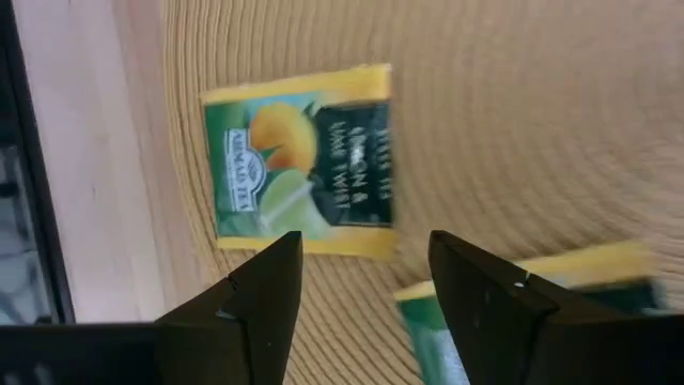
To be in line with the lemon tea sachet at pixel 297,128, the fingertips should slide 1.0 inches to the left.
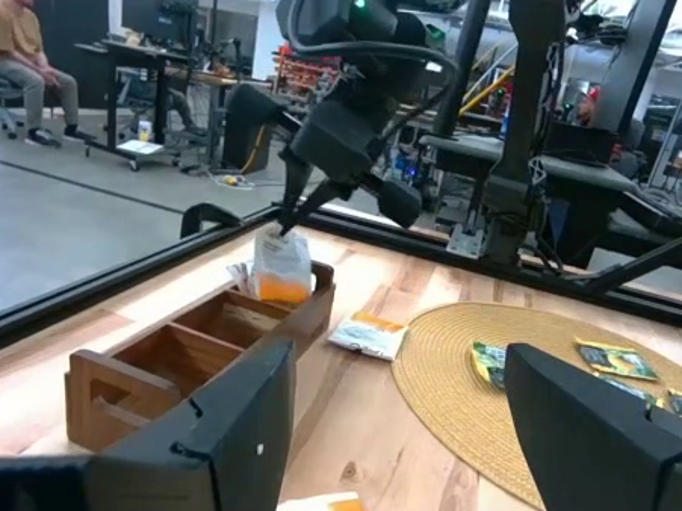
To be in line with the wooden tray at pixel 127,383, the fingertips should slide 6.3 inches to the left.
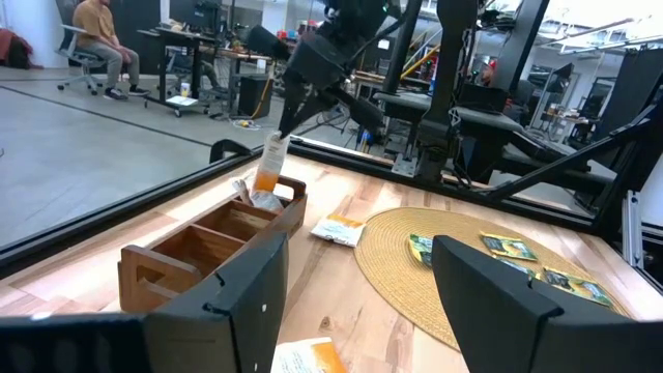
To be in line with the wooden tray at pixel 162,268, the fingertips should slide 6.3 inches to the left.
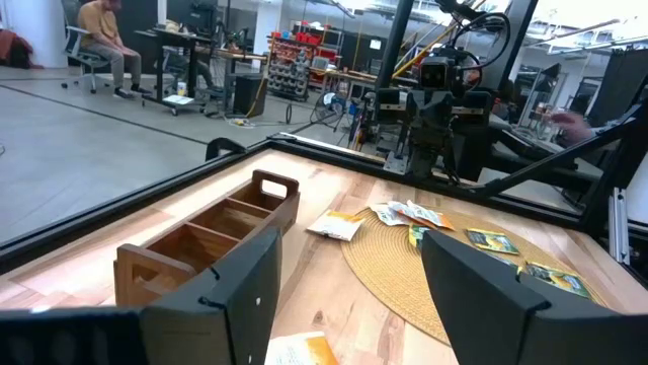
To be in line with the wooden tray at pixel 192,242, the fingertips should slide 6.4 inches to the left.
